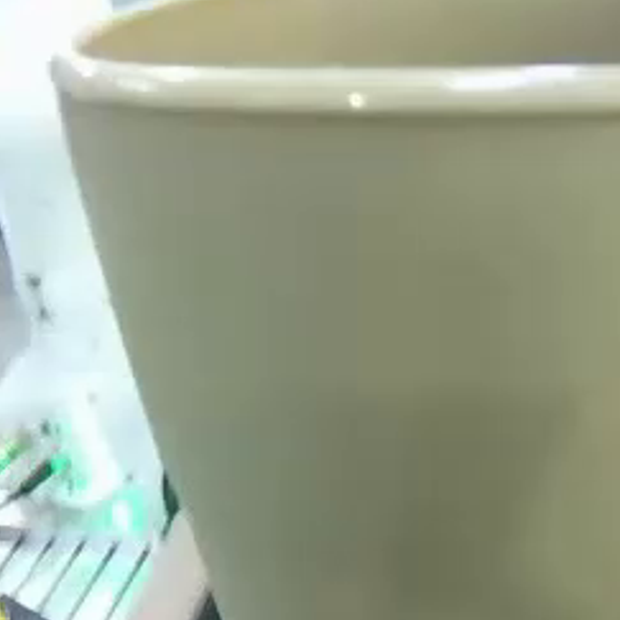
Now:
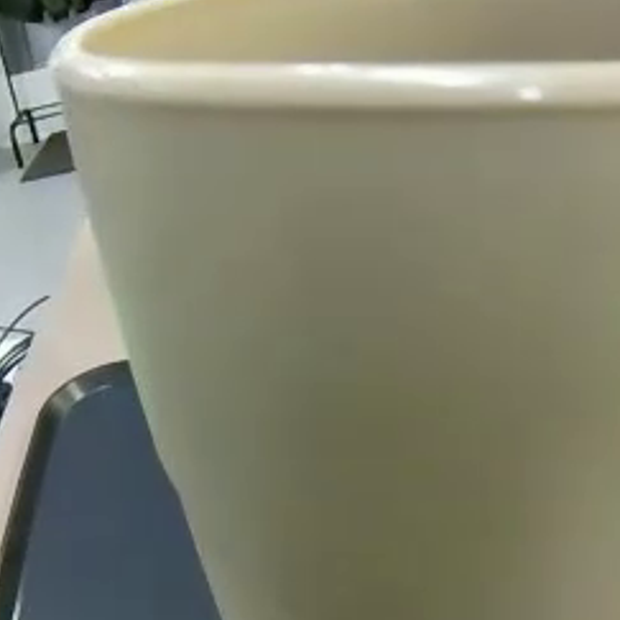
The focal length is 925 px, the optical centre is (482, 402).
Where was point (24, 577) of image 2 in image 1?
out of view
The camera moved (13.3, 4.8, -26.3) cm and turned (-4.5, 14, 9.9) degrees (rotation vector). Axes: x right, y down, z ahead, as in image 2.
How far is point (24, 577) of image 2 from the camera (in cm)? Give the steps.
In image 1: out of view, so can't triangulate
Estimated depth ≈ 53.2 cm
